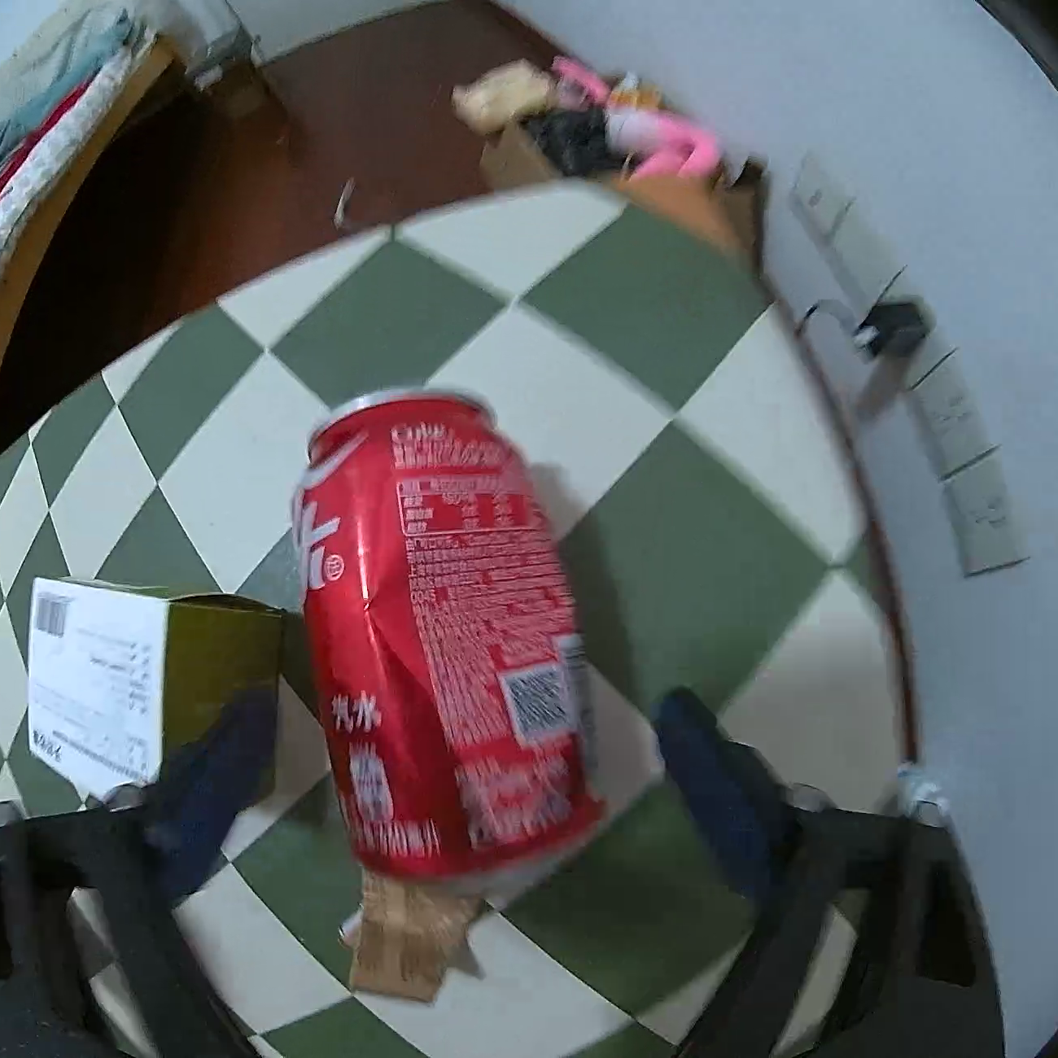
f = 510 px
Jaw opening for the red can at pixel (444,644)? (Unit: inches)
2.4 in
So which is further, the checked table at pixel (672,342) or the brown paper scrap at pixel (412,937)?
the checked table
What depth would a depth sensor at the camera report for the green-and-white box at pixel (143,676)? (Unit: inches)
4.6 in
